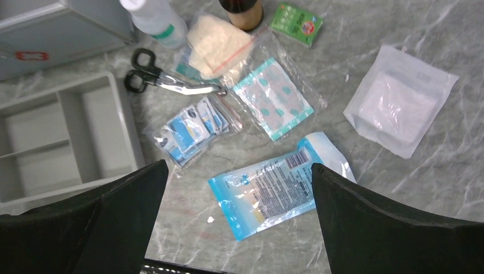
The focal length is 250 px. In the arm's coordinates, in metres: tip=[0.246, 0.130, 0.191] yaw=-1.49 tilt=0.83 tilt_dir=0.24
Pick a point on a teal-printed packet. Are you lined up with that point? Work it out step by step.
Teal-printed packet: pixel (262, 192)
Where the gripper would land, going straight down: (266, 142)
Gap right in the image: about -0.004 m
Gap up in the image: about -0.065 m
Image right, in the arm's axes = (cos(yaw), sin(yaw)) = (cos(-1.49), sin(-1.49)) = (0.081, -0.997)
Image up, in the arm's axes = (-sin(yaw), cos(yaw)) = (0.997, 0.081)
Move = gap right * image right + gap up * image up = -0.004 * (0.081, -0.997) + (-0.065) * (0.997, 0.081) = (-0.065, -0.001) m
Goal = tip + move = (0.246, 0.130) + (-0.065, -0.001) = (0.181, 0.129) m
Distance to move = sqrt((-0.065)^2 + (-0.001)^2) = 0.065 m
Lined up (within 0.02 m)? 0.065 >= 0.02, so no
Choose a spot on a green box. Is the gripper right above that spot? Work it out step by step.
Green box: pixel (294, 22)
Where the gripper would land, going straight down: (266, 142)
Gap right in the image: about 0.036 m
Gap up in the image: about 0.148 m
Image right, in the arm's axes = (cos(yaw), sin(yaw)) = (cos(-1.49), sin(-1.49)) = (0.081, -0.997)
Image up, in the arm's axes = (-sin(yaw), cos(yaw)) = (0.997, 0.081)
Move = gap right * image right + gap up * image up = 0.036 * (0.081, -0.997) + 0.148 * (0.997, 0.081) = (0.150, -0.024) m
Goal = tip + move = (0.246, 0.130) + (0.150, -0.024) = (0.396, 0.106) m
Distance to move = sqrt(0.150^2 + (-0.024)^2) = 0.152 m
Lined up (within 0.02 m)? 0.152 >= 0.02, so no
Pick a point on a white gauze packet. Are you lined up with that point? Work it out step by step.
White gauze packet: pixel (402, 92)
Where the gripper would land, going straight down: (266, 142)
Gap right in the image: about 0.157 m
Gap up in the image: about 0.060 m
Image right, in the arm's axes = (cos(yaw), sin(yaw)) = (cos(-1.49), sin(-1.49)) = (0.081, -0.997)
Image up, in the arm's axes = (-sin(yaw), cos(yaw)) = (0.997, 0.081)
Move = gap right * image right + gap up * image up = 0.157 * (0.081, -0.997) + 0.060 * (0.997, 0.081) = (0.073, -0.152) m
Goal = tip + move = (0.246, 0.130) + (0.073, -0.152) = (0.319, -0.022) m
Distance to move = sqrt(0.073^2 + (-0.152)^2) = 0.169 m
Lined up (within 0.02 m)? 0.169 >= 0.02, so no
